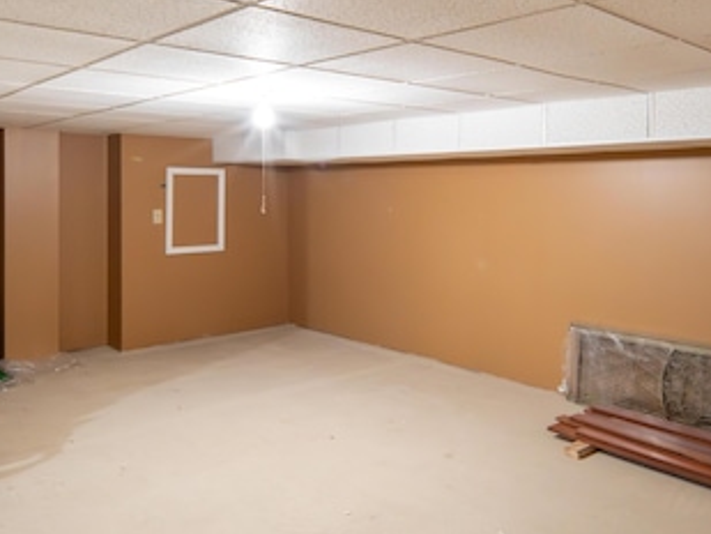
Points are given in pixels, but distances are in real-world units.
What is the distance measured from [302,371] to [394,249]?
4.81 feet

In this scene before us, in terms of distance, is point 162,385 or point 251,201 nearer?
point 162,385

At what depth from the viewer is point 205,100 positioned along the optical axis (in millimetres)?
3997

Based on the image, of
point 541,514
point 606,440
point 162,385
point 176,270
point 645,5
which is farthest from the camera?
point 176,270

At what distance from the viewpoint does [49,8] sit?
2.03m

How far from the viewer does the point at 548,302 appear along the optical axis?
17.1 feet

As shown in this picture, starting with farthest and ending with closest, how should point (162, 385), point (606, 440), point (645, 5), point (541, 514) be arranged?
point (162, 385)
point (606, 440)
point (541, 514)
point (645, 5)

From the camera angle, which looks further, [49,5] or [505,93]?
[505,93]

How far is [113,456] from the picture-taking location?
4111 millimetres

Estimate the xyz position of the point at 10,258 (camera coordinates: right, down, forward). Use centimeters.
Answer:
(-300, -10, 589)

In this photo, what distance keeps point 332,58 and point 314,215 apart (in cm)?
452

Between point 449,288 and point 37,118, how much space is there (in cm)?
367

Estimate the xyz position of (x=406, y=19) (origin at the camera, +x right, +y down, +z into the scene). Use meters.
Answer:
(0.17, -0.84, 2.16)

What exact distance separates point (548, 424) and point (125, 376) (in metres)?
3.42

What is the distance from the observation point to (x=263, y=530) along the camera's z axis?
3256 mm

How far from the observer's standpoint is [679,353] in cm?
437

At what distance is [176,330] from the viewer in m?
6.83

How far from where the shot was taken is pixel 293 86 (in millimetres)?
3501

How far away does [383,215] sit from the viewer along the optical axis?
6.54m

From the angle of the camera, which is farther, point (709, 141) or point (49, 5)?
point (709, 141)

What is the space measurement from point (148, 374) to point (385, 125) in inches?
114

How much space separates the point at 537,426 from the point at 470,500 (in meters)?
1.21

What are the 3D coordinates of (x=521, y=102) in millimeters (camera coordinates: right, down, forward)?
(1069, -1068, 4159)
